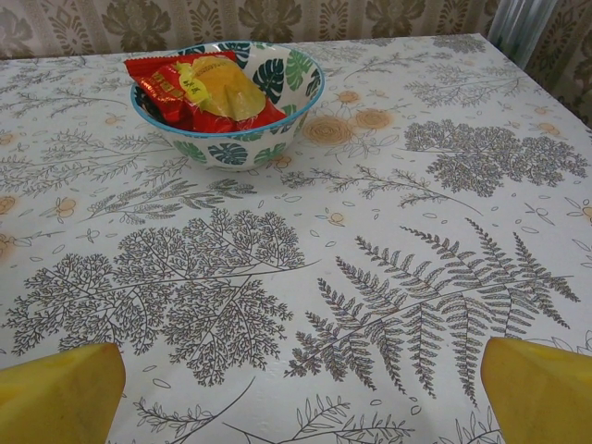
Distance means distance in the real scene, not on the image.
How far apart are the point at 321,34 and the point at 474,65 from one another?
0.168 meters

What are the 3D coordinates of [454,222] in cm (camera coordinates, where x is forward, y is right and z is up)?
(22.4, 9.7, 0.0)

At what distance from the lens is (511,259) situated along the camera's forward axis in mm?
205

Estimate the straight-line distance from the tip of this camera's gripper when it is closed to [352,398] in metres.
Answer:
0.078

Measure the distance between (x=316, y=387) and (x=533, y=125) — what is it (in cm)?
27.7

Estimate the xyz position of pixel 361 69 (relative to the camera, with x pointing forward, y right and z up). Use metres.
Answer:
(0.358, 0.062, 0.151)

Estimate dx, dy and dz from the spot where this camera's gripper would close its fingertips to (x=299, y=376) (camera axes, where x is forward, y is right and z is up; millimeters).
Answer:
(69, -1, -34)

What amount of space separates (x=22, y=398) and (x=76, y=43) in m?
0.426

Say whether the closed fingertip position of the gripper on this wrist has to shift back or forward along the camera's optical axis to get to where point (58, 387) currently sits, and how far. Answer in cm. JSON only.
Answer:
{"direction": "back", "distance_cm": 2.3}

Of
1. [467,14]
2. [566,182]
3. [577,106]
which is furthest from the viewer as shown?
[467,14]

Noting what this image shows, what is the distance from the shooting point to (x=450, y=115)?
1.001ft

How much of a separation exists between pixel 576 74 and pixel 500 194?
231 mm

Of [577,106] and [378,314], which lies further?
[577,106]

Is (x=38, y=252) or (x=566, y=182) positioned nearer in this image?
(x=38, y=252)

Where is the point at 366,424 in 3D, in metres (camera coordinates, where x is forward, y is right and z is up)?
(0.149, 0.028, -0.084)

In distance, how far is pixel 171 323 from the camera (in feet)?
0.586

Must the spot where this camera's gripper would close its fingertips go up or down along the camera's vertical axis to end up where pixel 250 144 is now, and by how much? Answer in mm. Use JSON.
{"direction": "up", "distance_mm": 80}

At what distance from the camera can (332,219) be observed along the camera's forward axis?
0.225 m

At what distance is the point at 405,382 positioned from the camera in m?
0.160

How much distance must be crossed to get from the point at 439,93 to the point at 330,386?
279 millimetres

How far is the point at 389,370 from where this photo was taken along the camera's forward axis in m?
0.164

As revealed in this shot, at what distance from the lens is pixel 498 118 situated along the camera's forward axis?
302mm

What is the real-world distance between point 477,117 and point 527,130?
1.56 inches

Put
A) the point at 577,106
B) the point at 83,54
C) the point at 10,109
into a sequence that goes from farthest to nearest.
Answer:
the point at 83,54 > the point at 577,106 > the point at 10,109

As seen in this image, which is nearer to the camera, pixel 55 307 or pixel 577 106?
pixel 55 307

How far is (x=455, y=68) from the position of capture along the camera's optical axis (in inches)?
14.20

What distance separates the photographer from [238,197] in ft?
0.779
